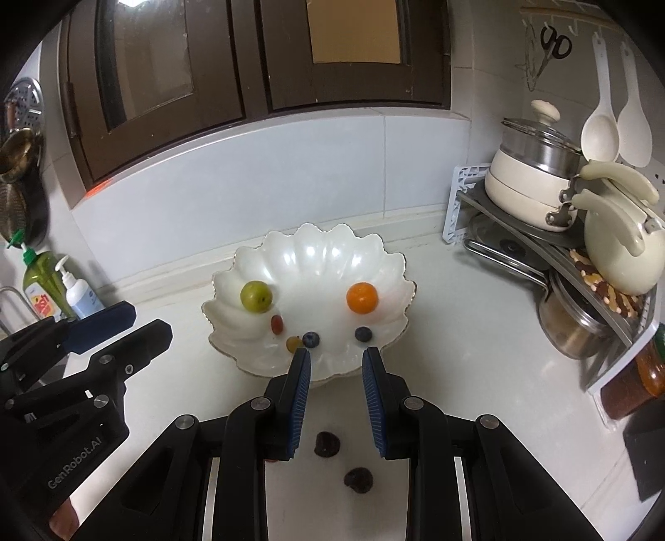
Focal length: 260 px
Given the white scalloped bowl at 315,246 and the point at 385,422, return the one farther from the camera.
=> white scalloped bowl at 315,246
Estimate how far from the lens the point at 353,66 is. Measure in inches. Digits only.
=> 12.6
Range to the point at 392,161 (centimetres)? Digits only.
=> 39.9
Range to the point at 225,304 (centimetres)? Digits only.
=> 35.0
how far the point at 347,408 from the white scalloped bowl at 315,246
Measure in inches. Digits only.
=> 10.4
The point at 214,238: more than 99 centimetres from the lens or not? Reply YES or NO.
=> NO
